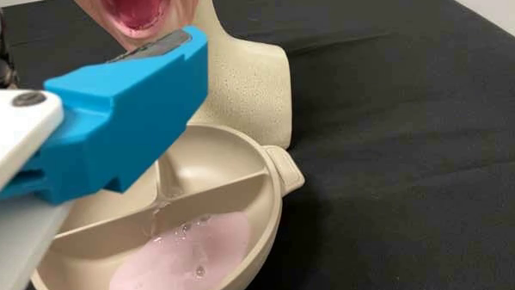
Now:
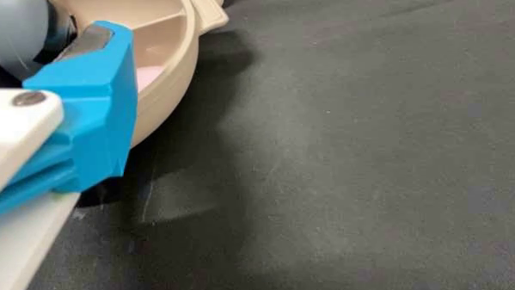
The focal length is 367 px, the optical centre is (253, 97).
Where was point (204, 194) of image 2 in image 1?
out of view
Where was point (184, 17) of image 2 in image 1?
[267, 176]
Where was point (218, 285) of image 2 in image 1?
out of view
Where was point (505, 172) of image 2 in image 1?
out of view
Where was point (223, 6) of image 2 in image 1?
[290, 147]
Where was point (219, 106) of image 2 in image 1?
[295, 259]
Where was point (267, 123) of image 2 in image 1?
[342, 285]
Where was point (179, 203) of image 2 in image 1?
out of view
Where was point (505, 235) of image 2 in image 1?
out of view
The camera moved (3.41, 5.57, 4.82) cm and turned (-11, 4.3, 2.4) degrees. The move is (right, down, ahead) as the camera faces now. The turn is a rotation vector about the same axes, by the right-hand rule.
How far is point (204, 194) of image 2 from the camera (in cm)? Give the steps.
Same point in image 1: out of view, so can't triangulate
Depth by eye ≈ 19.1 cm
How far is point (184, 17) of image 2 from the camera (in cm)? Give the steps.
Same point in image 1: (267, 176)
Lens distortion: small
With the camera's turn undone = (267, 176) rotated by (11, -4.3, -2.4) degrees = (241, 104)
Disparity in y = 104 - 17 = 87 px
Pixels from centre = 104 - 97 = 7 px
Depth = (focal length · move down - pixels from centre · move ahead) / disparity = (367 · 5.57 - 7 · 4.82) / 87 = (2044.19 - 33.74) / 87 = 2010.45 / 87 = 23.1 cm
